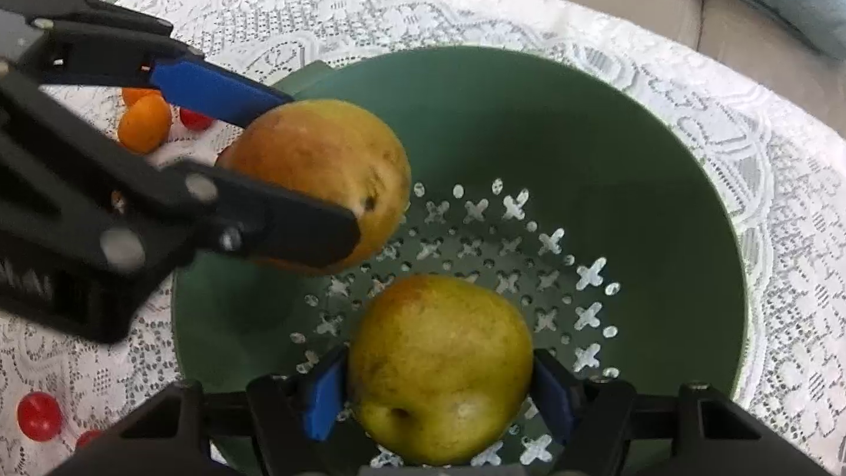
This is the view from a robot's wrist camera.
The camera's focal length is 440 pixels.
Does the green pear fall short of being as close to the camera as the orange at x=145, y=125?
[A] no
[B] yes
[A]
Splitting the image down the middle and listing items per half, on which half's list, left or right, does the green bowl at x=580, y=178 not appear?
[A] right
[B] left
[B]
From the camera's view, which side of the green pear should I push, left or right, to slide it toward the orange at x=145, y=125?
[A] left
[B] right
[B]
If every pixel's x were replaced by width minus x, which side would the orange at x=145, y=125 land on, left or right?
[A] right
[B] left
[A]
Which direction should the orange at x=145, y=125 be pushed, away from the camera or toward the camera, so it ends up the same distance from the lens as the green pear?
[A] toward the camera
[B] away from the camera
[A]
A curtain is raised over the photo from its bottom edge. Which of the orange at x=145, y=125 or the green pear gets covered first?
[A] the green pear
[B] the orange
[A]
